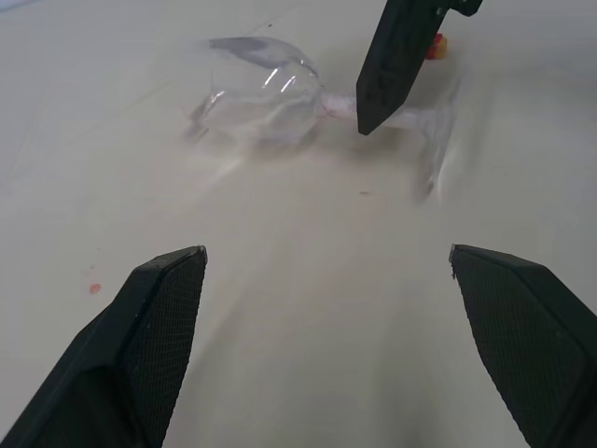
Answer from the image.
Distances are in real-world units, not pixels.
Prompt: Please compute the straight-line distance between the spot at pixel column 343, row 191 and the spot at pixel column 429, row 189.
Response: 51mm.

Prompt: Please compute the straight-line distance between the spot at pixel column 386, row 41 and the spot at pixel column 429, row 14.
Response: 23mm.

Prompt: Please compute the straight-line distance between the spot at pixel column 356, row 202 and the spot at pixel column 400, row 109.
Response: 84mm.

Prompt: Which is further into the scene, the spot at pixel column 400, row 109 or the spot at pixel column 429, row 189?
Response: The spot at pixel column 400, row 109.

